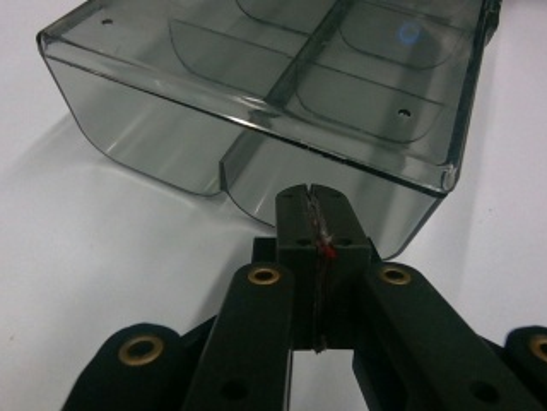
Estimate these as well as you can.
**Using depth, how far is the surface at x=493, y=321 from the surface at x=544, y=33?**
about 8.0 in

**What is the depth value of the surface at x=493, y=321?**
about 4.7 in

**depth from camera for the surface at x=385, y=158**
about 3.5 in

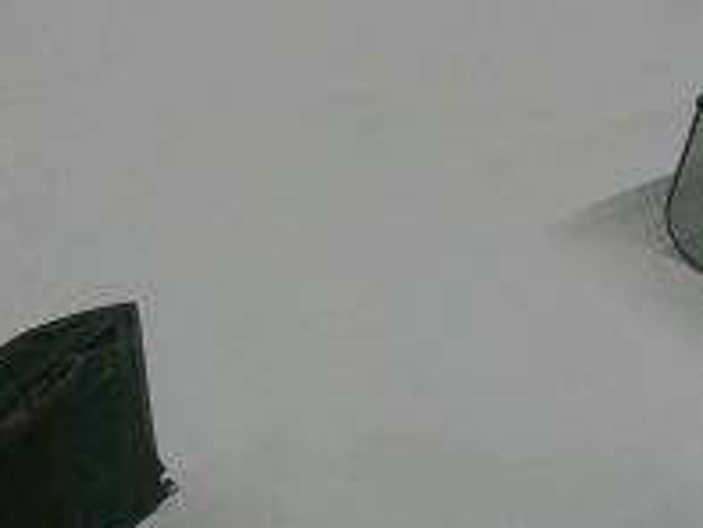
**Using depth, how far is the surface at x=16, y=130 from the surface at x=629, y=315?**
about 7.7 in

**What is the depth value of the surface at x=629, y=315?**
about 8.0 in

**depth from camera for the surface at x=529, y=451**
about 6.4 in

